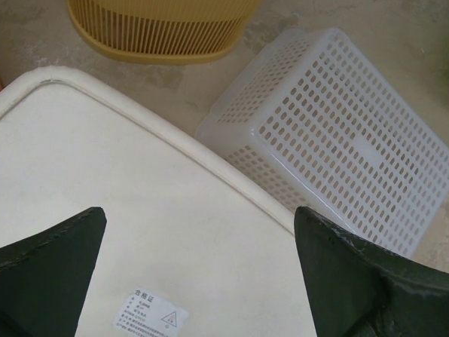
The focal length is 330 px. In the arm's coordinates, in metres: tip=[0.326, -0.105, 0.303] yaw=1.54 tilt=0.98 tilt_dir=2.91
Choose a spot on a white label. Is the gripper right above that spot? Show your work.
White label: pixel (149, 317)
Spot straight below the gripper: (169, 205)
Error right in the image ≈ -0.012 m
Error up in the image ≈ -0.081 m
Image right, in the arm's axes = (cos(yaw), sin(yaw)) = (cos(1.54), sin(1.54)) = (0.031, 1.000)
Image up, in the arm's axes = (-sin(yaw), cos(yaw)) = (-1.000, 0.031)
Move = error right * image right + error up * image up = -0.012 * (0.031, 1.000) + (-0.081) * (-1.000, 0.031) = (0.081, -0.015) m
Goal = tip + move = (0.326, -0.105) + (0.081, -0.015) = (0.407, -0.120) m
Length of the move = sqrt(0.081^2 + (-0.015)^2) = 0.082 m
Lined up (within 0.02 m)? 0.082 >= 0.02, so no
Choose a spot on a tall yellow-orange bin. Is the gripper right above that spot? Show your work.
Tall yellow-orange bin: pixel (169, 19)
Spot straight below the gripper: (169, 205)
Error right in the image ≈ 0.007 m
Error up in the image ≈ 0.192 m
Image right, in the arm's axes = (cos(yaw), sin(yaw)) = (cos(1.54), sin(1.54)) = (0.031, 1.000)
Image up, in the arm's axes = (-sin(yaw), cos(yaw)) = (-1.000, 0.031)
Move = error right * image right + error up * image up = 0.007 * (0.031, 1.000) + 0.192 * (-1.000, 0.031) = (-0.192, 0.013) m
Goal = tip + move = (0.326, -0.105) + (-0.192, 0.013) = (0.134, -0.092) m
Length of the move = sqrt((-0.192)^2 + 0.013^2) = 0.192 m
Lined up (within 0.02 m)? 0.192 >= 0.02, so no
